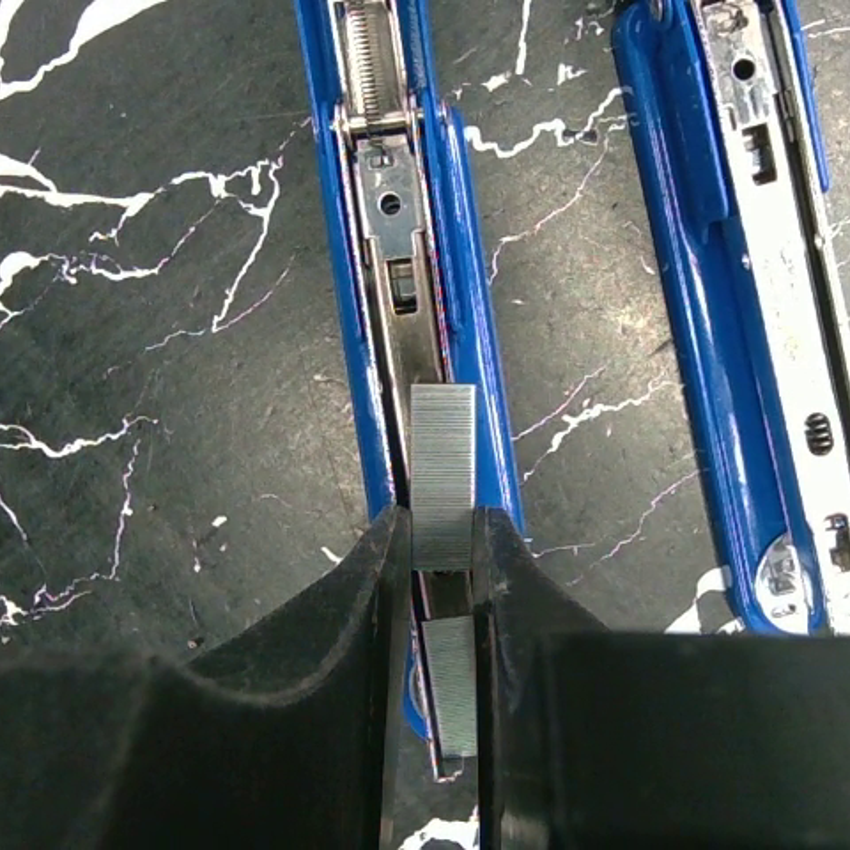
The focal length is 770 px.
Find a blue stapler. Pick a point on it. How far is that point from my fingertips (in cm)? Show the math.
Where the fingertips would meet: pixel (442, 523), depth ≈ 14.9 cm
Blue stapler: pixel (714, 66), depth ≈ 13.9 cm
Forward = object depth − fingertip depth = 13.9 − 14.9 = -1.0 cm
Right of the fingertips ≈ 5.0 cm
Down from the fingertips ≈ -8.4 cm
Distance = √(forward² + right² + down²) = √((-1.0)² + 5.0² + (-8.4)²) = 9.8 cm
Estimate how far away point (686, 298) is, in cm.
16.7
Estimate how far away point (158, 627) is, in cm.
19.3
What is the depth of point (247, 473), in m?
0.185
